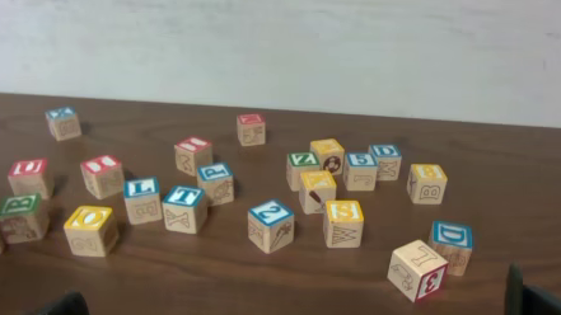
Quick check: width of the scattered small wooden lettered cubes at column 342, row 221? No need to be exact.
Approximately 32 millimeters.
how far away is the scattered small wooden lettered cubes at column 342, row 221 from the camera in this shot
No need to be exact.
The depth is 348 millimeters.
